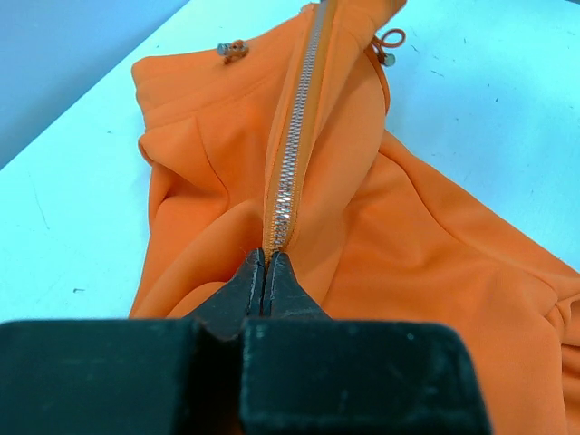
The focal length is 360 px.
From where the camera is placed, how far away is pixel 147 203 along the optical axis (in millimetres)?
347

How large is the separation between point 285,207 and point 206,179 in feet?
0.489

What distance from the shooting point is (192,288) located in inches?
8.77

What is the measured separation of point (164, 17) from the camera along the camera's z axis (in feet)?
1.479

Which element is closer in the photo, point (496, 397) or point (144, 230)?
point (496, 397)

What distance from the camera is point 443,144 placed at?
1.173 ft

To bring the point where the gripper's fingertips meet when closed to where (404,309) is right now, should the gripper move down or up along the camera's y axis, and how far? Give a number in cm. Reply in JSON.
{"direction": "down", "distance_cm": 4.7}

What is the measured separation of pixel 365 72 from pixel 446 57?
0.730 feet

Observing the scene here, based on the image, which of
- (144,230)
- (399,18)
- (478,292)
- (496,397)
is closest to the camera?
(496,397)

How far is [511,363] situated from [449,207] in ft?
0.407

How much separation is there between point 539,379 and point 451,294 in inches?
2.66

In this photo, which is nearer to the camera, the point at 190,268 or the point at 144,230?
the point at 190,268

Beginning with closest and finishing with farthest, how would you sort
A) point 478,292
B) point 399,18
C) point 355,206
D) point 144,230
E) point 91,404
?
point 91,404, point 478,292, point 355,206, point 144,230, point 399,18

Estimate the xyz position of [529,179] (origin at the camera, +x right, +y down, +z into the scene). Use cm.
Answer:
(23.5, -3.9, 33.6)

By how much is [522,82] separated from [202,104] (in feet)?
1.141

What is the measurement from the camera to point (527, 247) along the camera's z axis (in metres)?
0.268

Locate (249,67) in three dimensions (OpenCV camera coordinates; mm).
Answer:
(-24, -111, 257)

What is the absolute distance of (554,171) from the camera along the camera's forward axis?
13.32 inches

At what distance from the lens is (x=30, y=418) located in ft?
0.097

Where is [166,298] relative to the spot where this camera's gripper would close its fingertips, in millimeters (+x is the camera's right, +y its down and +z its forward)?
(-67, 32, 71)

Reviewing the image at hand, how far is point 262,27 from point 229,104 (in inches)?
9.31

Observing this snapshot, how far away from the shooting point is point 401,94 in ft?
1.264

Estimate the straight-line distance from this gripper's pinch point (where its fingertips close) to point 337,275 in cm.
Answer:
13.4

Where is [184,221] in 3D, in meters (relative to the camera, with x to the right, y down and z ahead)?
(-0.079, 0.000, 0.284)

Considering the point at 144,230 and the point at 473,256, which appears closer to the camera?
the point at 473,256

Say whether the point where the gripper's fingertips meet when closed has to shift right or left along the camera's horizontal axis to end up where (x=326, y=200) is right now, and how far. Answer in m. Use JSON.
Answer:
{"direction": "right", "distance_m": 0.030}

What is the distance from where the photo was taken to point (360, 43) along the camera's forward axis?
0.208 m
